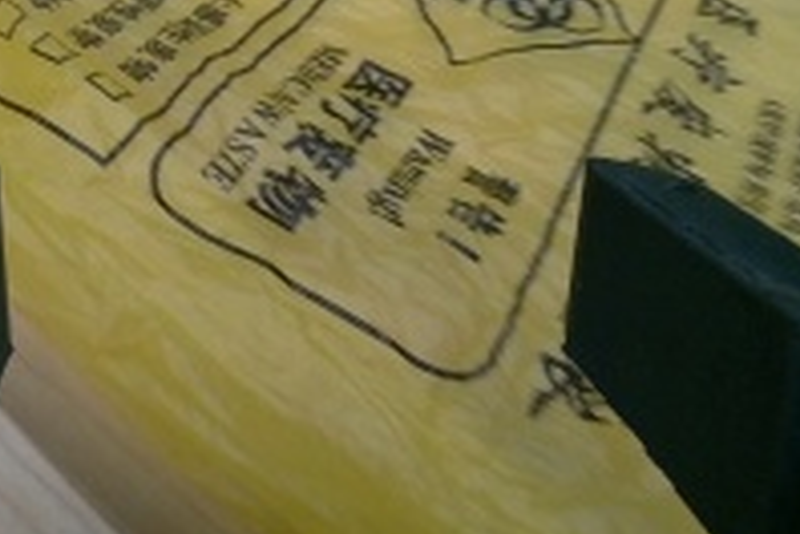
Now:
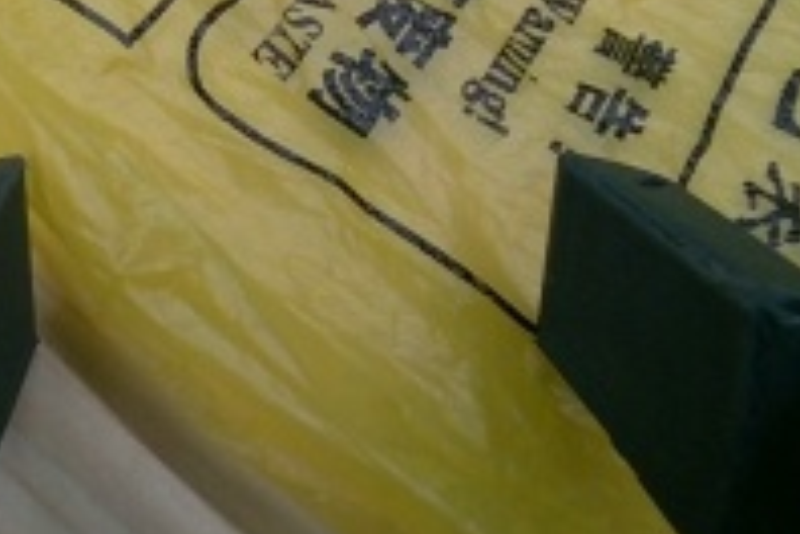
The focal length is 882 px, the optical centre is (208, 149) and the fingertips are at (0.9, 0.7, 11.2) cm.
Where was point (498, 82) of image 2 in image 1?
[394, 193]
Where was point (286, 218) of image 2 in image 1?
[229, 297]
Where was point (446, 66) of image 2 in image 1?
[353, 181]
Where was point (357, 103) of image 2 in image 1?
[285, 206]
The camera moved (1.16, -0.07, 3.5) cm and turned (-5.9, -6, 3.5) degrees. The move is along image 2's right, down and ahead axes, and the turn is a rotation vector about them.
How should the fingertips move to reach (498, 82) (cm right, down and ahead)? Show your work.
In image 1: (394, 193)
Lens distortion: small
Without the rotation = (394, 193) rotated by (5.9, 6, -3.5) degrees = (493, 87)
Disparity in x = 493 − 498 = -5 px, too small to triangulate
Depth by eye ≈ 10.4 cm
Right of the camera = (x − centre x) × depth / focal length = (498 − 208) × 10.4 / 882 = 3.4 cm
Down from the camera = (y − centre y) × depth / focal length = (82 − 149) × 10.4 / 882 = -0.8 cm
From the fingertips = (right, down, depth) − fingertips = (3.4, -0.8, 10.4) − (0.9, 0.7, 11.2) = (2.5, -1.5, -0.8) cm
Would the fingertips close on that exact spot? maybe
